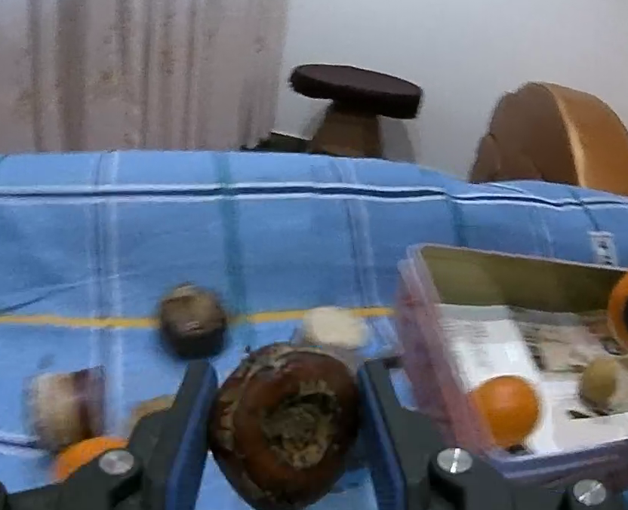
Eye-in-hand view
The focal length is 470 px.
Query: Camera distance of the blue checked tablecloth at [72, 225] (centimetres)? No need to be exact.
Result: 24 cm
Query: what is distance of the spot at pixel [77, 155] to the camera
I need it in centimetres. No need to be exact.
Result: 27 cm
Query: From the viewpoint of this shot, is the spot at pixel [454, 131] under 570 cm away? Answer yes or no.
Result: yes
Query: Taking depth into account, what's the distance between the spot at pixel [473, 112] and the blue checked tablecloth at [72, 225] (centimetres)? No need to be exact.
Result: 245 cm
Query: Which has the larger distance to the camera, the spot at pixel [313, 16] or the spot at pixel [151, 79]?
Result: the spot at pixel [313, 16]
Query: Can you tell if the spot at pixel [239, 230] is more than 14 cm away from the camera? Answer yes or no.
Result: yes
Query: I'm wondering how far the spot at pixel [454, 131] is from the spot at pixel [77, 155]. I need it in centimetres. No need to be exact.
Result: 243 cm
Query: Tell me the distance from the viewpoint to the spot at pixel [278, 424]. I need it in centimetres. No need to be exact.
Result: 10 cm
